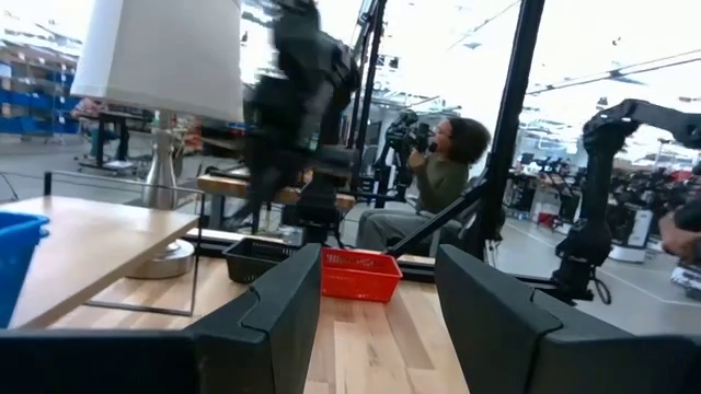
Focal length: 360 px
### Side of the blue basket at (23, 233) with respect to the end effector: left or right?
left

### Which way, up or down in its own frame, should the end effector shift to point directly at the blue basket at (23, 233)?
down

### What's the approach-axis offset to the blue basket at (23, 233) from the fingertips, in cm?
8.2

